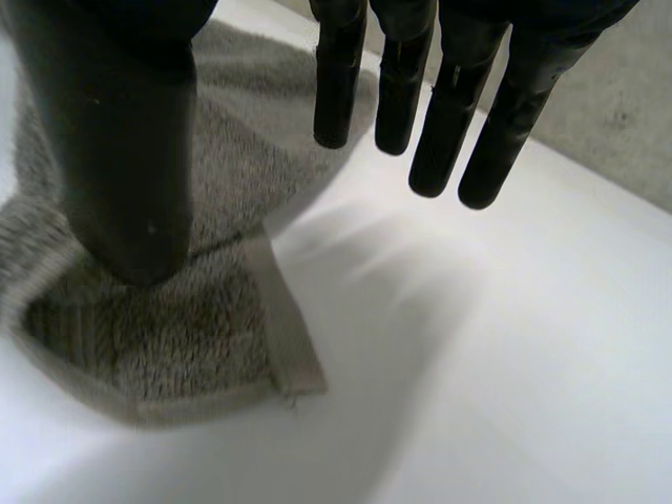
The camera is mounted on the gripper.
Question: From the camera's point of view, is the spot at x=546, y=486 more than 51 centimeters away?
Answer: No

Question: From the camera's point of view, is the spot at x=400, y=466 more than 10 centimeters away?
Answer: Yes

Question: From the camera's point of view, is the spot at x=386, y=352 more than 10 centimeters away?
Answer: Yes

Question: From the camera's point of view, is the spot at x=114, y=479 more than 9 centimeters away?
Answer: Yes

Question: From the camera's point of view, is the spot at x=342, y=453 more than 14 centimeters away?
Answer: Yes

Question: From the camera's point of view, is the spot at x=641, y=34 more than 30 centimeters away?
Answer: Yes

